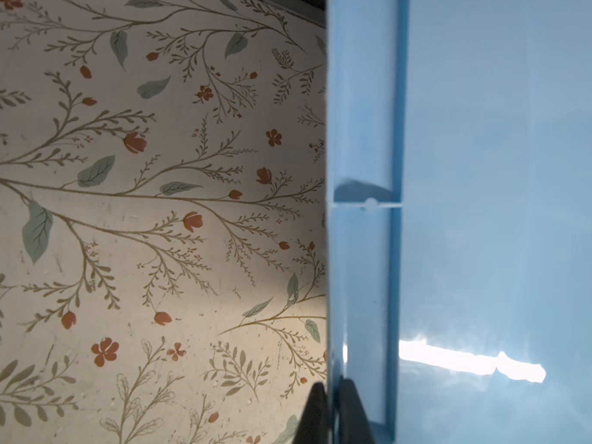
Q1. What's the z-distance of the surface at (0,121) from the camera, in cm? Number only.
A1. 23.7

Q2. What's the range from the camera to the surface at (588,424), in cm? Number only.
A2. 11.0

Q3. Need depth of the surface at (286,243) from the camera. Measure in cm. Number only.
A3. 28.1

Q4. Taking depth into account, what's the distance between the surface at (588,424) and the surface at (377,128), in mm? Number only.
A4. 152

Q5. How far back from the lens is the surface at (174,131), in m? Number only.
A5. 0.272

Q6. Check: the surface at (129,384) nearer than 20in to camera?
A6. yes

